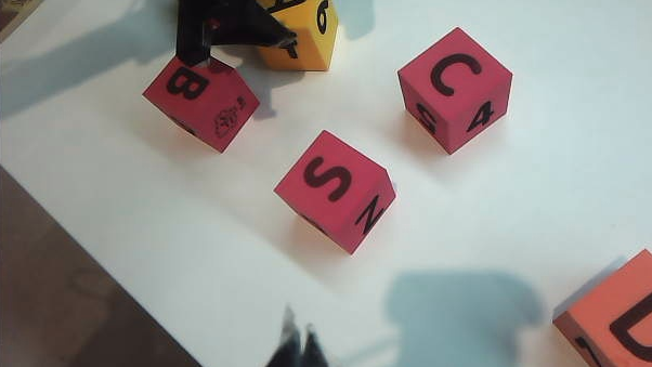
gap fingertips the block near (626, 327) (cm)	20.2
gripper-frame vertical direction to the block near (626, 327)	down
